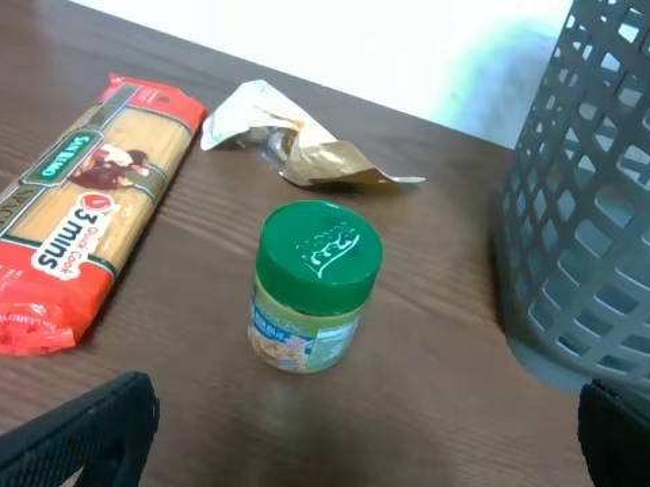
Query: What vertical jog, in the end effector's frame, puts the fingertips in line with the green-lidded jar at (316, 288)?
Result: down 0.040 m
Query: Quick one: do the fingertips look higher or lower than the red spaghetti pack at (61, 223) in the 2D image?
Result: lower
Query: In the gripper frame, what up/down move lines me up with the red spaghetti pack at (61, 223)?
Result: down 0.033 m
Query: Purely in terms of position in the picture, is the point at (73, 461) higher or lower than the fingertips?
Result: lower
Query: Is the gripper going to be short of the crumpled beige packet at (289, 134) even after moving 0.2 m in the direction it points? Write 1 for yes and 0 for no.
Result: 1
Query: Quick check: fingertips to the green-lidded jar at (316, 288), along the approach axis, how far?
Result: 0.109 m
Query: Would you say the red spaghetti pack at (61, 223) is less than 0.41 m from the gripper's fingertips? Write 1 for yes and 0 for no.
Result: 1
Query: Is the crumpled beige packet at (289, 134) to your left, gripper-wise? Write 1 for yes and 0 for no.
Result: 1
